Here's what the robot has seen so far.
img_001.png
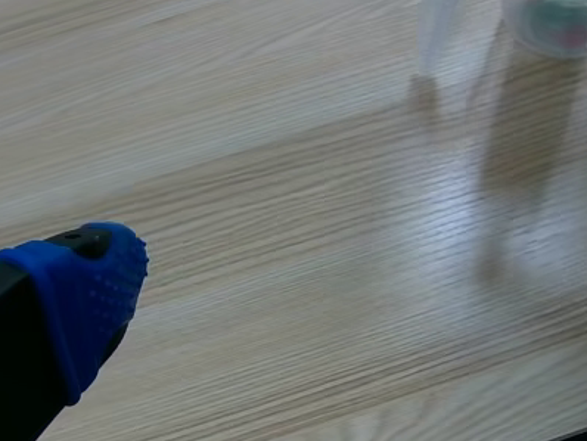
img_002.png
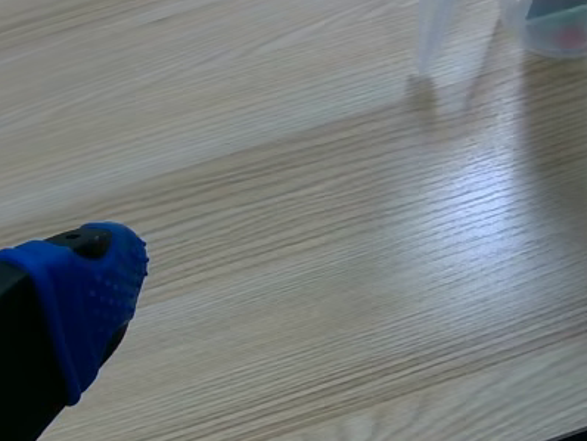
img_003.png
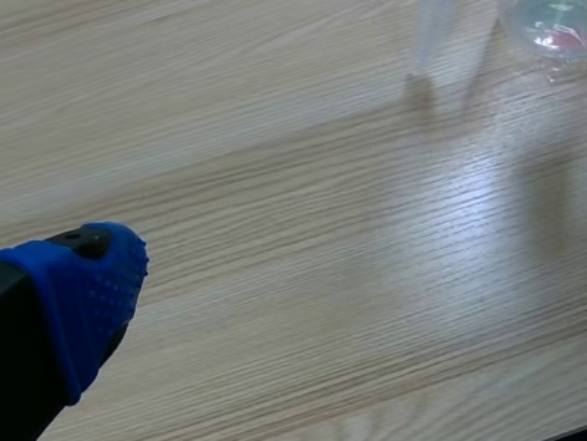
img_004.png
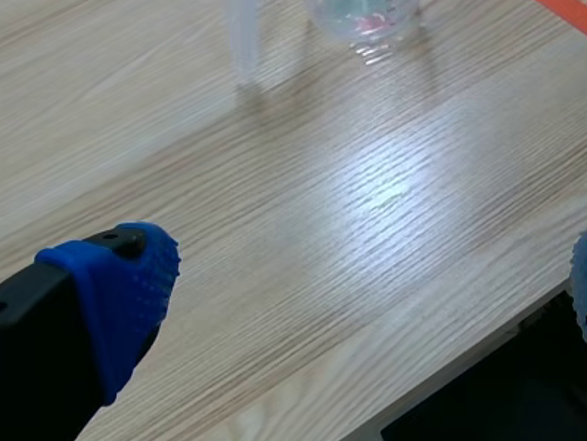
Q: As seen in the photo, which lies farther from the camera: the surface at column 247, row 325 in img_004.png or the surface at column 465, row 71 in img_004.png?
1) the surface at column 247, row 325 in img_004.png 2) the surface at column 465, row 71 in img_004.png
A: 2
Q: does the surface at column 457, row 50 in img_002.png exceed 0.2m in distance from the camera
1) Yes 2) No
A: 1
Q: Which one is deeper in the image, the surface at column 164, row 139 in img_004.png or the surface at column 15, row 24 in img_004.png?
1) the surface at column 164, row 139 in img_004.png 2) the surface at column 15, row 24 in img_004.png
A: 2
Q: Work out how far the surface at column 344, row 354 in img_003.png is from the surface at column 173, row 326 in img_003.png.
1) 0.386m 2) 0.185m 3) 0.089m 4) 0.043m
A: 3
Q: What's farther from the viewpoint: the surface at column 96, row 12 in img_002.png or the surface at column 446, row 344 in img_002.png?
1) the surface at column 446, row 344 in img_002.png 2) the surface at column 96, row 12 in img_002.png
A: 2
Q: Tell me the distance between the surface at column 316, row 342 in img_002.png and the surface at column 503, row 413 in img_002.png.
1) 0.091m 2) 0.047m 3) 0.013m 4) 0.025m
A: 1
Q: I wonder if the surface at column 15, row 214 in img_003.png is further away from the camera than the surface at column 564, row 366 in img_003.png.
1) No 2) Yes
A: 2
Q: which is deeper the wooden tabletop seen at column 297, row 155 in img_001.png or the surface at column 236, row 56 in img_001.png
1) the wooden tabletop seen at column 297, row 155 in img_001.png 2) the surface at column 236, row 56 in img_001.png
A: 2
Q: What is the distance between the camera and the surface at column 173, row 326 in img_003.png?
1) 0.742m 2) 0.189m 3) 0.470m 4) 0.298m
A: 4
